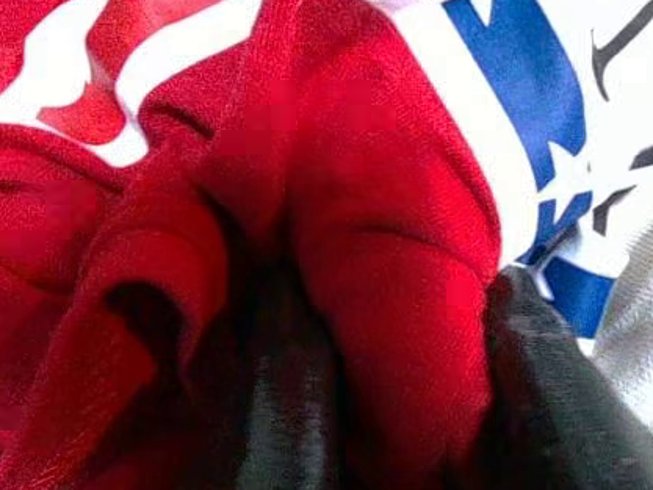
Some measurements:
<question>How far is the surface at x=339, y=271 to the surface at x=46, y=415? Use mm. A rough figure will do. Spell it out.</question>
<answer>thirty-eight millimetres</answer>
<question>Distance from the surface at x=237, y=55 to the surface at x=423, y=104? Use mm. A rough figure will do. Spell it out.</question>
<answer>twenty-eight millimetres</answer>
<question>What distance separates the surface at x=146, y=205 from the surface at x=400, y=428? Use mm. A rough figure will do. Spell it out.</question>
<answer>forty-two millimetres</answer>
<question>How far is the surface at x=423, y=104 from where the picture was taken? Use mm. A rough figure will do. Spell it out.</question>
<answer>seventy-nine millimetres</answer>
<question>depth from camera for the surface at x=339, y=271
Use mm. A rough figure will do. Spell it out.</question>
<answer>seventy-six millimetres</answer>
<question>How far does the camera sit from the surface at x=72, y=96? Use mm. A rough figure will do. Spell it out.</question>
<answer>one hundred one millimetres</answer>
